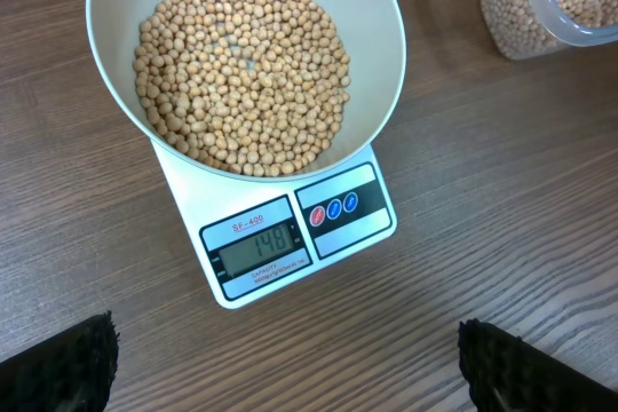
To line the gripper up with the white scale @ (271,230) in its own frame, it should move 0.018 m left and 0.060 m down.
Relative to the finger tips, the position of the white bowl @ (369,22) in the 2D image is higher.
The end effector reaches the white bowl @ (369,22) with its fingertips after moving 0.046 m right, 0.074 m up and 0.193 m forward.
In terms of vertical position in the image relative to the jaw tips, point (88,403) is further down.
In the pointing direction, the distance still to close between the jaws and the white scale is 0.161 m.
